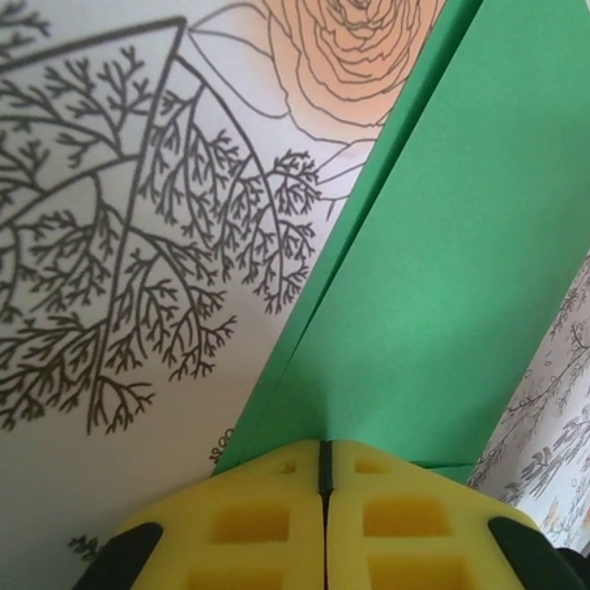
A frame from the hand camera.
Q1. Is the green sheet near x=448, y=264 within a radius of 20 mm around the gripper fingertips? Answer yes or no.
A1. No

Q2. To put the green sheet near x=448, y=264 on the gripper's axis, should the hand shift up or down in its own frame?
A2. Up

